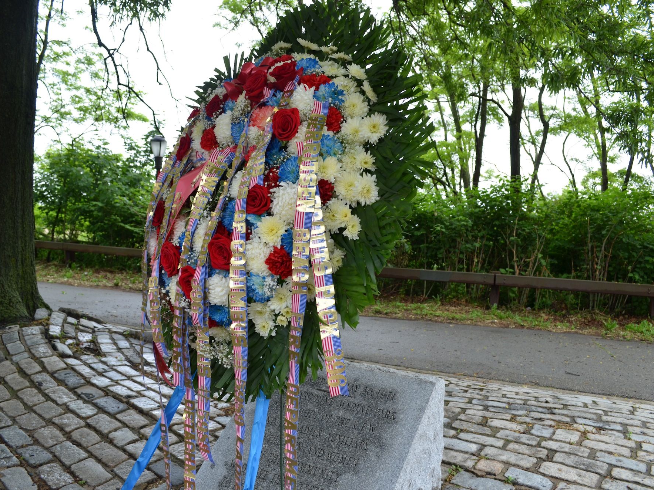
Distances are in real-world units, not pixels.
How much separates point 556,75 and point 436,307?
4381 mm

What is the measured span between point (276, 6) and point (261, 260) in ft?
18.3

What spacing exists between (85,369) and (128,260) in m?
8.29

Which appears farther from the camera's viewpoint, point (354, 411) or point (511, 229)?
point (511, 229)

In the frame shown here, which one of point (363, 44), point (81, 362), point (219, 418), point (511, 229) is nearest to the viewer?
point (363, 44)

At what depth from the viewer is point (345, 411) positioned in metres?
2.41

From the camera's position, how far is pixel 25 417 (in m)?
3.50

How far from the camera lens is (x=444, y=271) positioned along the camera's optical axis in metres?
8.62

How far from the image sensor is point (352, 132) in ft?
6.71

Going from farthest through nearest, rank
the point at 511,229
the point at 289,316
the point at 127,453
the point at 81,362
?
the point at 511,229
the point at 81,362
the point at 127,453
the point at 289,316

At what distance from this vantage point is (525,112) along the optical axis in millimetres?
21218

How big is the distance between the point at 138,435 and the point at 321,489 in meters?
1.72

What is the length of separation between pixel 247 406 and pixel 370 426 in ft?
2.30

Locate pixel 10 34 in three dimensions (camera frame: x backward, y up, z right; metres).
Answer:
(-5.00, 2.13, -3.20)

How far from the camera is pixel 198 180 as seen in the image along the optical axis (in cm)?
227

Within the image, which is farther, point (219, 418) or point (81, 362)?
point (81, 362)

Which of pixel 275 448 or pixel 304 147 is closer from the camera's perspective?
pixel 304 147

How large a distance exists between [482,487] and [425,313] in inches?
220

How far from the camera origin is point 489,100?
16.8 metres

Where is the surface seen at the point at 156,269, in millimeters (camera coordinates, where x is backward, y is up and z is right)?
(-2224, -109, -764)

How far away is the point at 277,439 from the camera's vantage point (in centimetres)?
250

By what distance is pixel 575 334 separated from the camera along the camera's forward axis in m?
7.07

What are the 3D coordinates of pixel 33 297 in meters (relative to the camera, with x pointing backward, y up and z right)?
(-5.22, -0.55, -3.10)
